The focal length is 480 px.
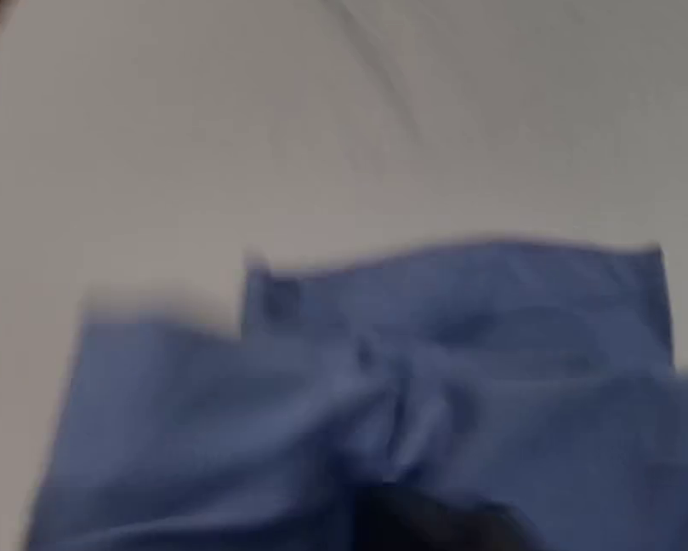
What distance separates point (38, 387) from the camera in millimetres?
179

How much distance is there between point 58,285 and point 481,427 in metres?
0.187

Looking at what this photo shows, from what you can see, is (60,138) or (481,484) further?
(60,138)

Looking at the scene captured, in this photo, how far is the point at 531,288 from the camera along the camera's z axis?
0.554 feet

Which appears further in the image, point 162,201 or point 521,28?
point 521,28

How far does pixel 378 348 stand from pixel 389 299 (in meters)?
0.021

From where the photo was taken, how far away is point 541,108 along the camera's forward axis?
218 mm

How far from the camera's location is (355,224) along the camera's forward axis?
0.200 m

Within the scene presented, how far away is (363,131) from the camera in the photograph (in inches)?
8.53

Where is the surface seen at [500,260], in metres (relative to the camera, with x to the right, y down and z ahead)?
(0.056, -0.005, 0.171)

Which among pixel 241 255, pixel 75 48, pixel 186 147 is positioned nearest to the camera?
pixel 241 255

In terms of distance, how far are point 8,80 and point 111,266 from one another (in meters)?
0.188

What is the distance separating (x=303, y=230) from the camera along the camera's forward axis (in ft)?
0.654

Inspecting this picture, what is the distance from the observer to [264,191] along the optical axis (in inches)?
8.17

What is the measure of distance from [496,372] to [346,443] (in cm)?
5.4

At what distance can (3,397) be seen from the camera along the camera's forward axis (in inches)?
7.00

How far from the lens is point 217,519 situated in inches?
4.80

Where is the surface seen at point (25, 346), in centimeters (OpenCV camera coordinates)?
(-14.4, 3.4, 18.6)

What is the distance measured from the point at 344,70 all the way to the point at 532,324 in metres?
0.148

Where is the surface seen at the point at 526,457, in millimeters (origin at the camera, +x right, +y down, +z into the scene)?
(59, 54, 140)

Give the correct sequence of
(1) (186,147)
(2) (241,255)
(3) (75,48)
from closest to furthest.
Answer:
(2) (241,255) < (1) (186,147) < (3) (75,48)

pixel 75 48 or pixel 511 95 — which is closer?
pixel 511 95

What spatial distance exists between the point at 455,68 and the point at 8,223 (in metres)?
0.247
